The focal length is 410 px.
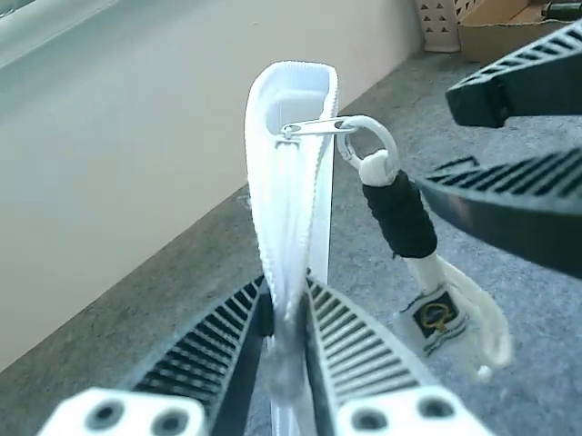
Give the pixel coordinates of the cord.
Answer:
[400, 219]

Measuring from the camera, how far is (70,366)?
1.348 feet

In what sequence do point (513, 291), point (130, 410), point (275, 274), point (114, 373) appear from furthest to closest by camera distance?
point (114, 373)
point (513, 291)
point (275, 274)
point (130, 410)

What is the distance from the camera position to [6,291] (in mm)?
416

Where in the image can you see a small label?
(439, 317)

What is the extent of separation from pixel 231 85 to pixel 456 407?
48.0 cm

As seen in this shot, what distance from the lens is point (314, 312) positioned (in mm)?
113

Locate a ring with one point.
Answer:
(368, 136)

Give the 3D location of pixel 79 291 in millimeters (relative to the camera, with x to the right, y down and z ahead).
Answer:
(-239, 84, 463)

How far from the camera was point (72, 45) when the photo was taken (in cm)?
38.8

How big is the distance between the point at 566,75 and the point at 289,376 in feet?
0.38

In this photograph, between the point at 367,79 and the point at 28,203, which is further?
the point at 367,79

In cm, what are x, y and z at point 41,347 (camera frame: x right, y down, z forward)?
(-27.4, 14.3, 44.9)

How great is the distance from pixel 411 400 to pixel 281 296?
0.175 feet

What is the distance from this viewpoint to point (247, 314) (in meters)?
0.11

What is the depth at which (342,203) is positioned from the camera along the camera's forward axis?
17.63 inches

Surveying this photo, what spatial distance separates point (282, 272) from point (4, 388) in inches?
17.79

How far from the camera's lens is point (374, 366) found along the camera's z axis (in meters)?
0.09

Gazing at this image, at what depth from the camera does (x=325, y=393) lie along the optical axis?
0.09m

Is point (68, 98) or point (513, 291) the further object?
point (68, 98)
